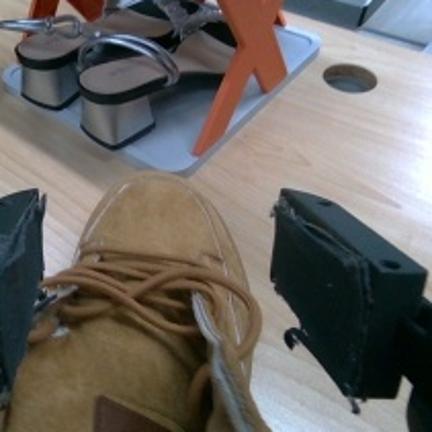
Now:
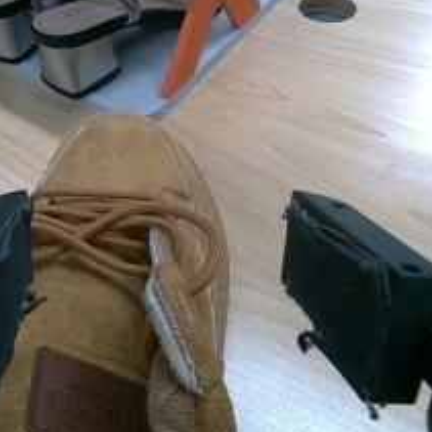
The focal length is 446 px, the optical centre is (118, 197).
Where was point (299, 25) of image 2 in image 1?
[324, 93]
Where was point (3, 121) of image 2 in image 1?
[42, 165]
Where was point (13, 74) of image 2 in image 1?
[53, 120]
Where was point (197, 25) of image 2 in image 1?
[231, 92]
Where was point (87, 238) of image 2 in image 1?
[135, 297]
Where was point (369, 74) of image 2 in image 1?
[387, 146]
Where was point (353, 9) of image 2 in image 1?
[373, 81]
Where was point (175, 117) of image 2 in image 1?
[204, 174]
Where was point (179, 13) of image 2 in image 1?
[213, 76]
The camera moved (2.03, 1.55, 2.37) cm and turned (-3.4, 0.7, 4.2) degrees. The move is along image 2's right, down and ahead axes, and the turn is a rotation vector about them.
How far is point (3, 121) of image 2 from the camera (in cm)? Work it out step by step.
Match in image 1: (42, 165)
Lens distortion: small
With the camera's turn undone = (42, 165) rotated by (3.4, -0.7, -4.2) degrees = (33, 144)
Shift in x = 33 − 3 = 30 px
Pixels from centre = 33 − 118 = -85 px
Depth = (focal length × move right − pixels from centre × move ahead) / shift = (446 × 2.03 − (-85) × 2.37) / 30 = (905.38 − (-201.45)) / 30 = 1106.83 / 30 = 36.9 cm
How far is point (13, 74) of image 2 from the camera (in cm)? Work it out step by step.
Match in image 1: (53, 120)
Lens distortion: small
With the camera's turn undone = (53, 120) rotated by (3.4, -0.7, -4.2) degrees = (40, 98)
Shift in x = 40 − 13 = 27 px
Pixels from centre = 40 − 118 = -78 px
Depth = (focal length × move right − pixels from centre × move ahead) / shift = (446 × 2.03 − (-78) × 2.37) / 27 = (905.38 − (-184.86)) / 27 = 1090.24 / 27 = 40.4 cm
